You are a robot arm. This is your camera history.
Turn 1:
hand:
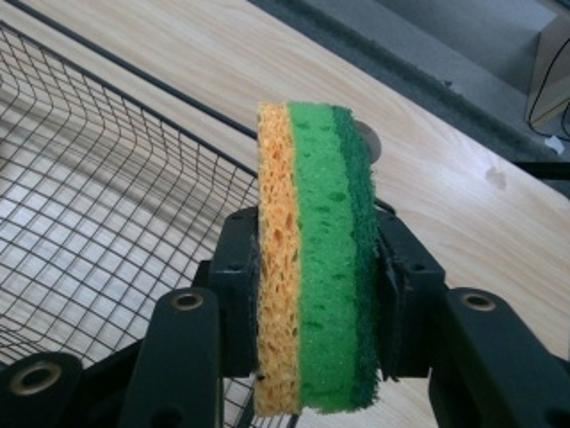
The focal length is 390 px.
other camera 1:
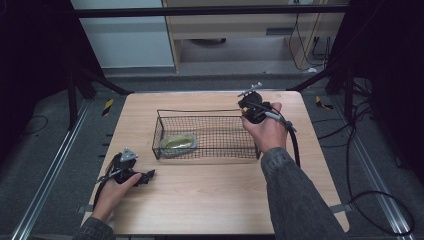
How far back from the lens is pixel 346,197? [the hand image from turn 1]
The depth is 0.085 meters.

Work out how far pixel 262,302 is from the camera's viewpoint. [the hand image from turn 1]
The depth is 0.082 meters.

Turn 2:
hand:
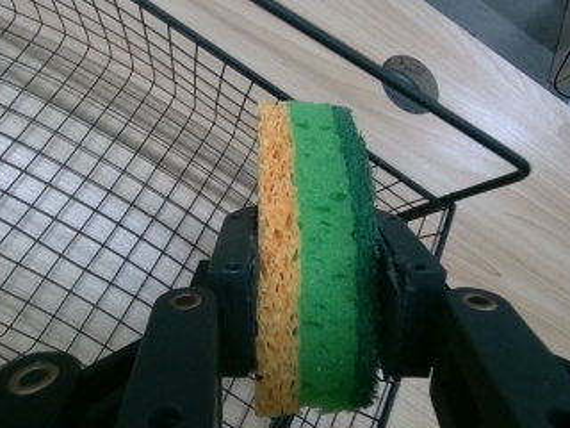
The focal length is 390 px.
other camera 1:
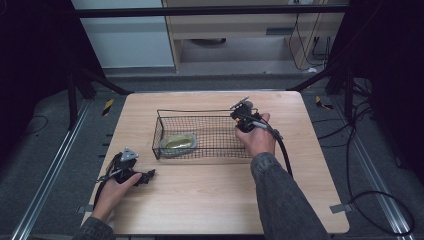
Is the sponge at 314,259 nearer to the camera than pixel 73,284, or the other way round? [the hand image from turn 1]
The sponge at 314,259 is closest.

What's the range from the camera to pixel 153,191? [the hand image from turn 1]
That's 0.283 meters.

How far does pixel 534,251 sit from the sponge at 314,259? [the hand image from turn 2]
Somewhere around 0.265 meters.

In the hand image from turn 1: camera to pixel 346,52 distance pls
1.267 meters or so.

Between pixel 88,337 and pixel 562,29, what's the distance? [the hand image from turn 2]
Around 1.788 meters.

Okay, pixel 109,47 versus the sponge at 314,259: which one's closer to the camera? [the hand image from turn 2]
Should be the sponge at 314,259.

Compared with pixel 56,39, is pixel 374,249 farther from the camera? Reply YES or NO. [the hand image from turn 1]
NO.

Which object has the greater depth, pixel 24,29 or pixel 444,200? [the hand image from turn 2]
Pixel 24,29.

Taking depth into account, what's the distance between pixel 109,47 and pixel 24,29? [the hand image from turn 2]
Around 0.047 meters, point to point.

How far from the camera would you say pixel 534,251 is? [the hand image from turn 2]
Approximately 0.280 meters.

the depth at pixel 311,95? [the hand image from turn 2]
Estimated at 0.255 meters.

